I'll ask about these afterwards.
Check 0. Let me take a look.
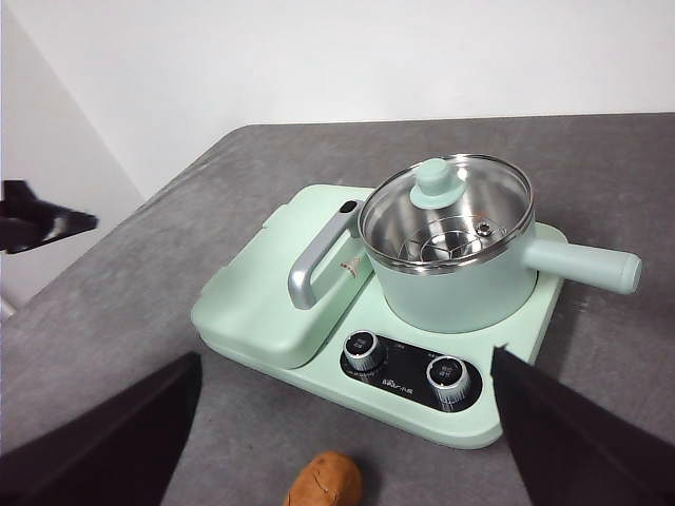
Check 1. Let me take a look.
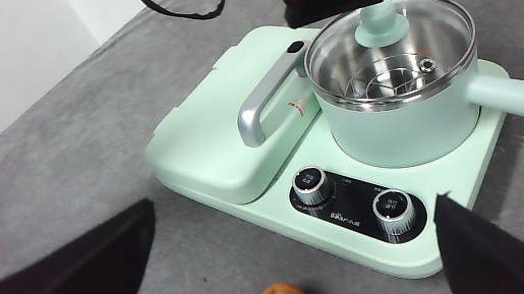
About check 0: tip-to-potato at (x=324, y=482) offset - Left 2 cm, down 24 cm, forward 19 cm
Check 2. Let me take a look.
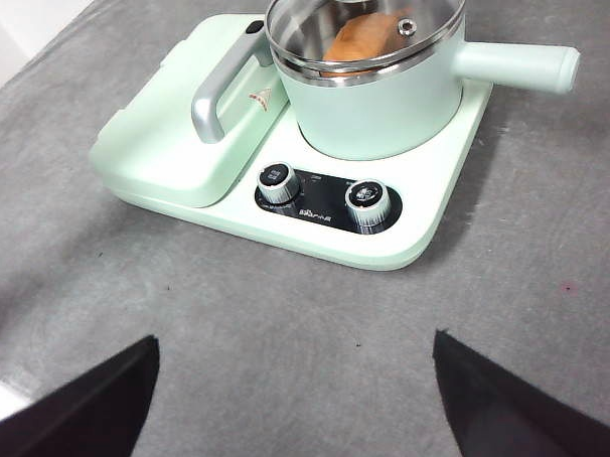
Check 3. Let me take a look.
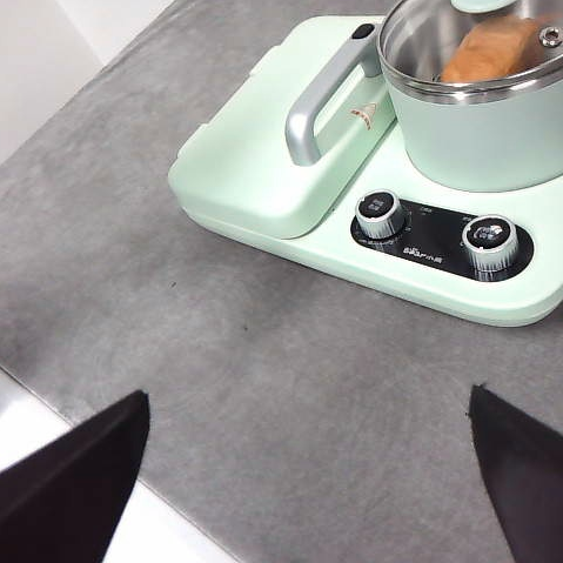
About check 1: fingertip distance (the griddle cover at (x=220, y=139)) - 39 cm
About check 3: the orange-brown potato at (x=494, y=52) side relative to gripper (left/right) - Right
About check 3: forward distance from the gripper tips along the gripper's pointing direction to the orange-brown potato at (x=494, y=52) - 27 cm
